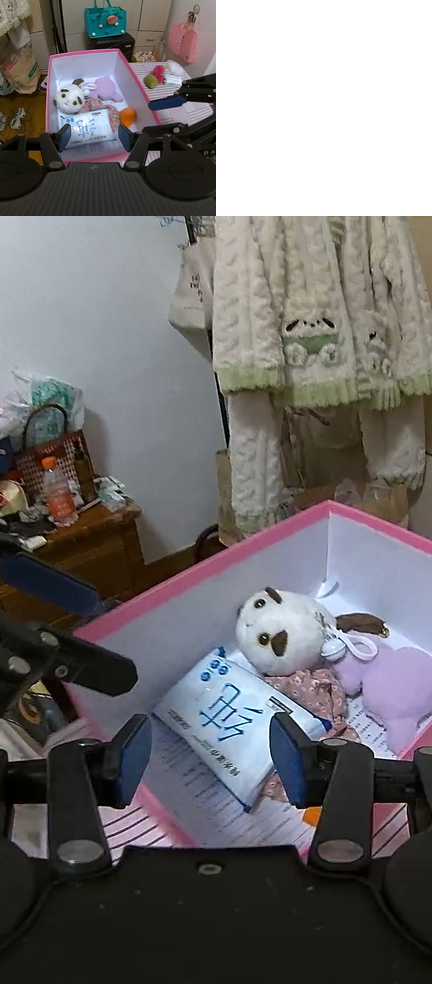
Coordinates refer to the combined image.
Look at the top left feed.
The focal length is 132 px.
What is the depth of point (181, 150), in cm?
6.8
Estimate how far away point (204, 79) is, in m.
0.144
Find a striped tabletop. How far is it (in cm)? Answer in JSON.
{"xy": [158, 91], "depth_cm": 41.2}
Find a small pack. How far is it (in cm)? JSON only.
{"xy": [172, 80], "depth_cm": 41.8}
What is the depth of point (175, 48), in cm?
95.5
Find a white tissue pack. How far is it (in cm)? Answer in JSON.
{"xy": [89, 128], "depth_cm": 29.5}
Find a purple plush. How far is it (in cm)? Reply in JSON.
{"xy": [107, 90], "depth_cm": 36.7}
